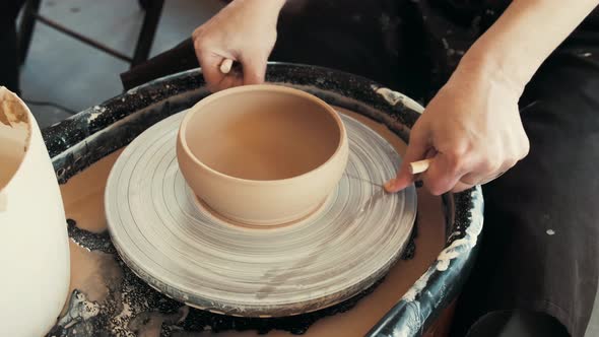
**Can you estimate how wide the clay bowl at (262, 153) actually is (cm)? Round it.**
Around 16 cm across.

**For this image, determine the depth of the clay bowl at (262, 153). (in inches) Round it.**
37 in or so.

